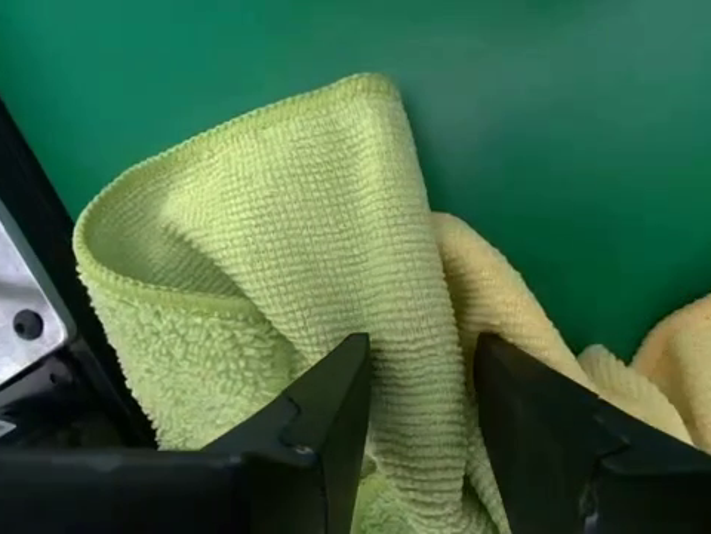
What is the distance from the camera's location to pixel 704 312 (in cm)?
11.1

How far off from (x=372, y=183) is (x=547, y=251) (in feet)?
0.17

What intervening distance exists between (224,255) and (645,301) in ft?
0.35

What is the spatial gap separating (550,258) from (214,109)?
0.339 feet

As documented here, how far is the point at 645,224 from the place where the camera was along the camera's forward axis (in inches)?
4.63

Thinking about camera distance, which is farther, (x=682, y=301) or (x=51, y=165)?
(x=51, y=165)

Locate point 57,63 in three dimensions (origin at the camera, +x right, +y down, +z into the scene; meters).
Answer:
(-0.093, -0.064, 0.151)

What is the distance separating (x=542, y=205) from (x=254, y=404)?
0.295 feet

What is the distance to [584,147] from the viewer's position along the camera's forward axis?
0.12m

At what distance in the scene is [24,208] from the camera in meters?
0.15

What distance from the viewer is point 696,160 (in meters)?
0.11

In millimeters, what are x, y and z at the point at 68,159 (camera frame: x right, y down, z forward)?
(-93, -35, 157)

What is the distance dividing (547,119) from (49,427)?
0.520ft

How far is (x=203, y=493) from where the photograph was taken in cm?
3.6

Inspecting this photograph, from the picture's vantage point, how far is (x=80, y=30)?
0.480 feet

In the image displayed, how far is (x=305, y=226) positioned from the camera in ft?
0.38

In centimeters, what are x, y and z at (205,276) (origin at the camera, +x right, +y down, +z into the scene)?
(-3.9, 0.3, 12.6)

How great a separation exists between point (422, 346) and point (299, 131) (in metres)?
0.06

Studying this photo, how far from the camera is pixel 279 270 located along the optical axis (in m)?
0.11

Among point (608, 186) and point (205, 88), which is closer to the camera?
point (608, 186)
